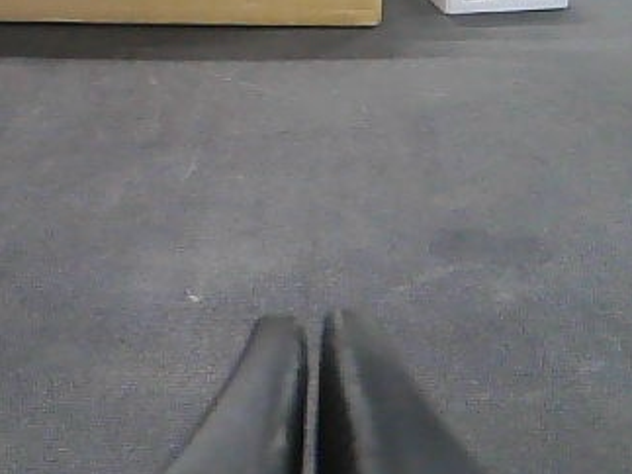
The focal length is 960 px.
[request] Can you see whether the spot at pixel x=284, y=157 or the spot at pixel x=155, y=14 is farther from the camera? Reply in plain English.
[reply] Of the two, the spot at pixel x=284, y=157 and the spot at pixel x=155, y=14, the farther is the spot at pixel x=155, y=14.
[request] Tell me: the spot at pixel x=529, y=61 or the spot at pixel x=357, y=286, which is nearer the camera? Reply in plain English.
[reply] Of the spot at pixel x=529, y=61 and the spot at pixel x=357, y=286, the camera is closer to the spot at pixel x=357, y=286.
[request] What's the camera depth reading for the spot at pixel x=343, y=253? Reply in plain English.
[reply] The z-distance from the camera to the spot at pixel x=343, y=253 is 55 cm.
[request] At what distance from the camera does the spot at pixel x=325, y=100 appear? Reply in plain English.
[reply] Looking through the camera, the spot at pixel x=325, y=100 is about 78 cm away.
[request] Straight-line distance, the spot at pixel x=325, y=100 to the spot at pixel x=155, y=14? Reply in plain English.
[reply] Straight-line distance, the spot at pixel x=325, y=100 to the spot at pixel x=155, y=14: 30 cm.
